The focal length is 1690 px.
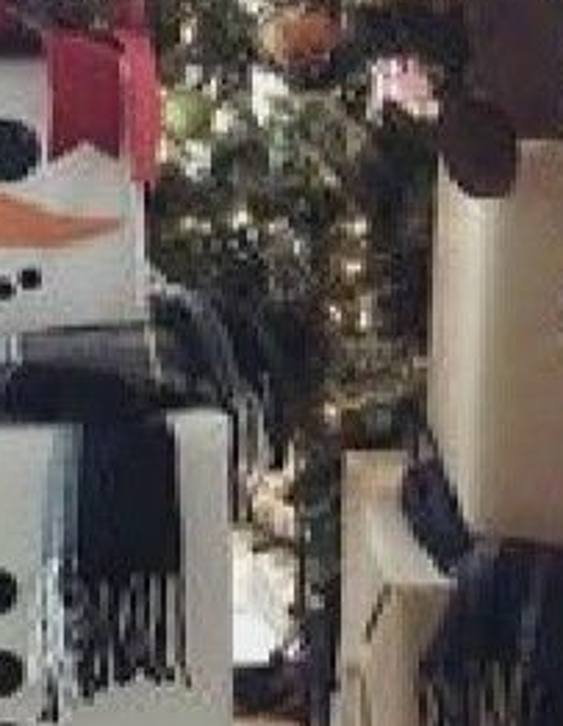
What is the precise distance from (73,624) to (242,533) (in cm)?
95

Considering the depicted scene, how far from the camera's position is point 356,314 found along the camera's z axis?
190 centimetres

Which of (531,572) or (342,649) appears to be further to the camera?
(342,649)

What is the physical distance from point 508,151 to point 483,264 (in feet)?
0.33

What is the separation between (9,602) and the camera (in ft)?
4.30

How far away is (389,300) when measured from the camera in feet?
6.26

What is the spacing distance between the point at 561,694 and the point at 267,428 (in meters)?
0.37

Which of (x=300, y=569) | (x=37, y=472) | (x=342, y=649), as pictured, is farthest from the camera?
(x=300, y=569)

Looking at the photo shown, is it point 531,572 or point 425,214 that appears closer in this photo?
point 531,572

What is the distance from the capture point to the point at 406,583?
1.37 m

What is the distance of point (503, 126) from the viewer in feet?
4.11

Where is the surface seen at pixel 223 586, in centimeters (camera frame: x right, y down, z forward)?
(-5, 18, 135)

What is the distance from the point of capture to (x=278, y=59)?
1851 mm

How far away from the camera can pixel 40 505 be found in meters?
1.29

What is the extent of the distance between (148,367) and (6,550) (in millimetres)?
181

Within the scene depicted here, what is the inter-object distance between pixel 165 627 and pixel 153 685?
0.06m

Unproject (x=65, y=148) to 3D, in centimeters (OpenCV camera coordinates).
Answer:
(-16, -16, 129)

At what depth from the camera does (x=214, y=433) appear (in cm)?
132

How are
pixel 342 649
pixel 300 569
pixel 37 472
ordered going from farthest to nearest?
pixel 300 569, pixel 342 649, pixel 37 472

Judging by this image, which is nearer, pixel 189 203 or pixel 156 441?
pixel 156 441

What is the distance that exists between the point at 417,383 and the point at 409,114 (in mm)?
298

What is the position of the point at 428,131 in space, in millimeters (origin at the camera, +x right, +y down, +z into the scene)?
(161, -254, 1859)

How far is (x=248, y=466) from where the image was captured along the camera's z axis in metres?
1.48
